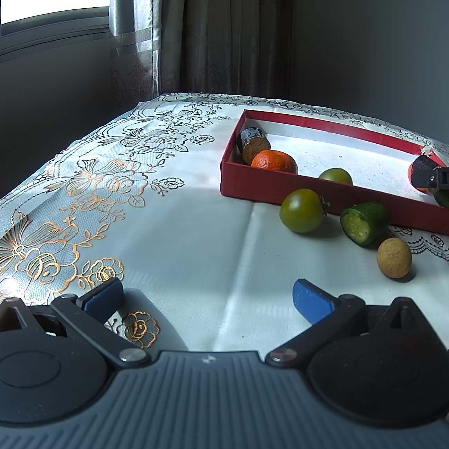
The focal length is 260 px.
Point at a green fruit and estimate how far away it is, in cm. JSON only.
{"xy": [302, 211], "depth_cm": 17.8}
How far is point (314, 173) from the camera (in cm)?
26.2
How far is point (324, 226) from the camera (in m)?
0.199
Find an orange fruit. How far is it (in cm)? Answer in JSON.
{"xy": [270, 159], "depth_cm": 21.1}
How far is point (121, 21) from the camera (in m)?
0.524
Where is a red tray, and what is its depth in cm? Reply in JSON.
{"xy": [243, 181], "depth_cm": 21.3}
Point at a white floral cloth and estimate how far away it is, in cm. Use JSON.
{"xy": [132, 197], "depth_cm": 22.8}
